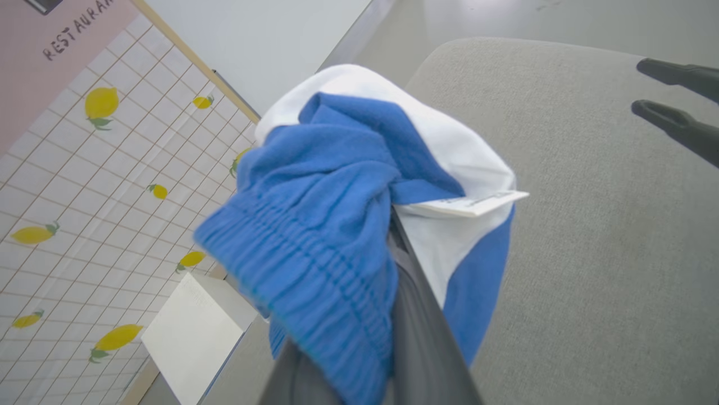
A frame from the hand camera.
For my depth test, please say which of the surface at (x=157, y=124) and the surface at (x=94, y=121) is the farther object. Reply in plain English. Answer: Measured from the camera, the farther of the surface at (x=157, y=124) and the surface at (x=94, y=121) is the surface at (x=157, y=124).
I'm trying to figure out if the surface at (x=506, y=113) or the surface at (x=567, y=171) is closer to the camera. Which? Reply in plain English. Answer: From the camera's viewpoint, the closer of the surface at (x=506, y=113) and the surface at (x=567, y=171) is the surface at (x=567, y=171).
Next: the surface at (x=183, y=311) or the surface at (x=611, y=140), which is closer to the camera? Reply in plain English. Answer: Comparing the surface at (x=183, y=311) and the surface at (x=611, y=140), the smaller distance from the camera belongs to the surface at (x=611, y=140).
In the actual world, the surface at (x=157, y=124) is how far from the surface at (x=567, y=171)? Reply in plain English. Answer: The real-world distance between the surface at (x=157, y=124) and the surface at (x=567, y=171) is approximately 78 centimetres.
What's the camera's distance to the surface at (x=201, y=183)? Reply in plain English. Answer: The surface at (x=201, y=183) lies at roughly 74 centimetres from the camera.
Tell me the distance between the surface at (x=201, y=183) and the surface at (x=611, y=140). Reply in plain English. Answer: As the crow flies, the surface at (x=201, y=183) to the surface at (x=611, y=140) is 85 centimetres.
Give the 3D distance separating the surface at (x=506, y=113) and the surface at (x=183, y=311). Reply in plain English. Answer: Going straight from the surface at (x=506, y=113) to the surface at (x=183, y=311) covers 90 centimetres.
